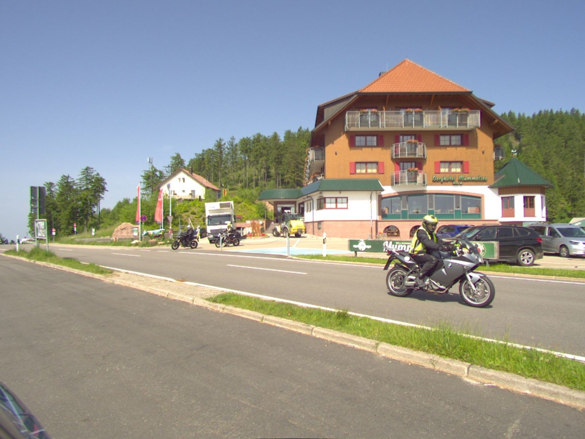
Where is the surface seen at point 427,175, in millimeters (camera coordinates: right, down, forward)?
(14553, -4671, 39183)

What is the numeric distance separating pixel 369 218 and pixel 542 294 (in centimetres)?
3051

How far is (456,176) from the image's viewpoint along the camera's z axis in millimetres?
39093

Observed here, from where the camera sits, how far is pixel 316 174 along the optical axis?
147ft

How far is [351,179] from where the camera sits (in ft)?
129

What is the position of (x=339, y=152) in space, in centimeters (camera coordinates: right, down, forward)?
(514, -703, 3950)

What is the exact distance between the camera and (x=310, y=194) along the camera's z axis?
131 feet

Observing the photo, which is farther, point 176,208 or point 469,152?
point 176,208

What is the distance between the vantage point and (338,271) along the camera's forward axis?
1212 cm

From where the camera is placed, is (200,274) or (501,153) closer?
(200,274)

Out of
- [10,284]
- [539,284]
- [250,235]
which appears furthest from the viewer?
[250,235]

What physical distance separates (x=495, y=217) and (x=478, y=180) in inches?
168

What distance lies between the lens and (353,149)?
39507 mm

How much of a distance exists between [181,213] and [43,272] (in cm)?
5853

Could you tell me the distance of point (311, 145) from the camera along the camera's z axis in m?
43.7

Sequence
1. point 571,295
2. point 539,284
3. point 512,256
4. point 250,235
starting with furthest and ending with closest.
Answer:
point 250,235
point 512,256
point 539,284
point 571,295

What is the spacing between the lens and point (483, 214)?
39.0 metres

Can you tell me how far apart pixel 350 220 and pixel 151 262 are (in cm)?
2532

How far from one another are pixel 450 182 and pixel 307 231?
16862mm

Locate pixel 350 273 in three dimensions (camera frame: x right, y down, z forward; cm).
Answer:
(182, 166, 1152)

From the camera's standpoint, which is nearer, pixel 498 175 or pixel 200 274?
pixel 200 274

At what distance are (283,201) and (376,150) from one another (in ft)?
44.8

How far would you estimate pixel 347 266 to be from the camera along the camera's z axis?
45.9 ft
